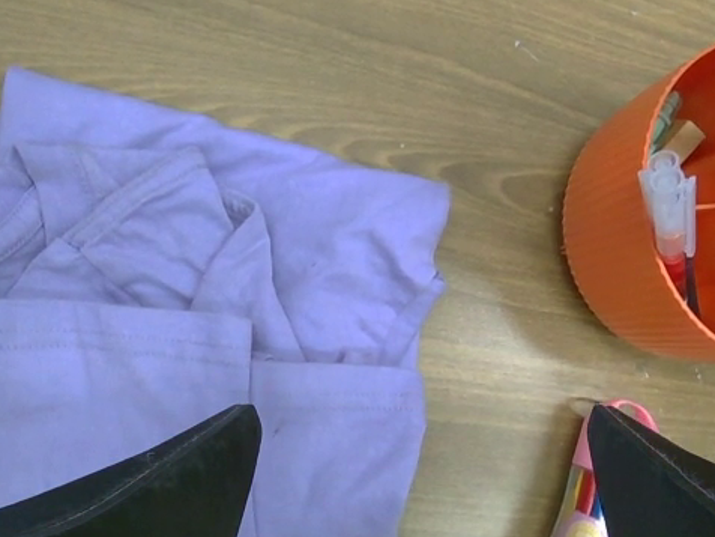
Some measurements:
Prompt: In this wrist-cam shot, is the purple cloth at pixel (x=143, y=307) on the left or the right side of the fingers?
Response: left

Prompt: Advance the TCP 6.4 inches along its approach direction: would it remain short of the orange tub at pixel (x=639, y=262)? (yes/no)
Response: no

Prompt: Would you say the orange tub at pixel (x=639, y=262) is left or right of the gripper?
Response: right

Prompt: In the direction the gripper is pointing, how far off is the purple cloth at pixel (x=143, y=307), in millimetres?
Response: approx. 81 millimetres

